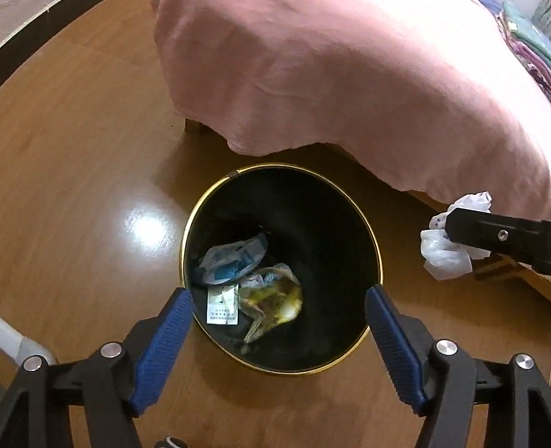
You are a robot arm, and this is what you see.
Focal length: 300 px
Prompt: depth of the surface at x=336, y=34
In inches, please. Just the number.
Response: 10.1

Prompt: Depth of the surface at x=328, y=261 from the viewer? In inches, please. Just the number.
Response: 18.8

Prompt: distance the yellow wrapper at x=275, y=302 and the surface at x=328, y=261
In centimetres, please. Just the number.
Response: 12.4

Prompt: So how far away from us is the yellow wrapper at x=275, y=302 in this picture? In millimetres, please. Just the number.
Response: 514

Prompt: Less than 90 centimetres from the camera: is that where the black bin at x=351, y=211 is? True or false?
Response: true

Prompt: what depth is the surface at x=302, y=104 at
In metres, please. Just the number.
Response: 0.333

